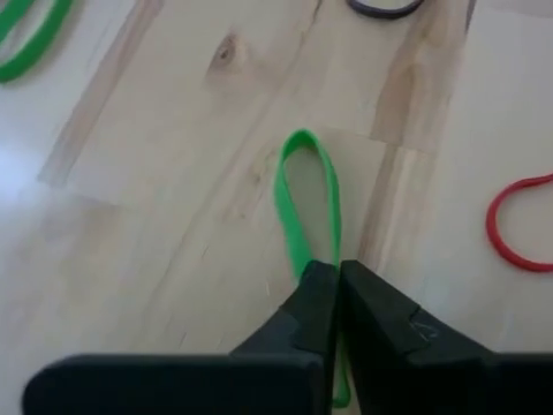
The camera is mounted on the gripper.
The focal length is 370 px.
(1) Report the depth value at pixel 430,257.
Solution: 10.5 cm.
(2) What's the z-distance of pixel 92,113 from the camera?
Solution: 14.3 cm.
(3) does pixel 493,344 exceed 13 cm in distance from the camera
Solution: No.
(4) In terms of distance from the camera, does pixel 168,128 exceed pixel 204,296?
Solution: Yes.
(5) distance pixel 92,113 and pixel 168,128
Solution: 3.2 cm.
